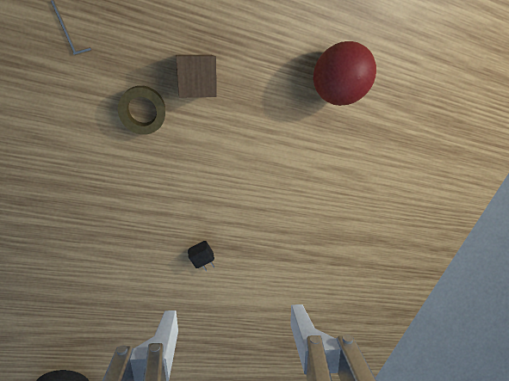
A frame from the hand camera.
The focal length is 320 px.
(1) Robot, how far are your fingertips from the hex key in m? Just the number.
Solution: 0.325
(2) Robot, how far are your fingertips from the charger in m? Just the number.
Solution: 0.275
(3) Robot, how far are your fingertips from the cube in m? Just the number.
Solution: 0.250
(4) Robot, how far are your fingertips from the ball in m? Just the number.
Solution: 0.275
(5) Robot, how far are your fingertips from the spot at 239,240 in m? Just the number.
Solution: 0.302
(6) Robot, how far are your fingertips from the roll of tape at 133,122 in m? Just the number.
Solution: 0.267
(7) How far off is the spot at 283,153 from the fingertips in each gripper direction in m?
Solution: 0.074 to the right / 0.035 up / 0.279 forward
(8) I'm aiming for the spot at 194,223: left or right from here?
Solution: left
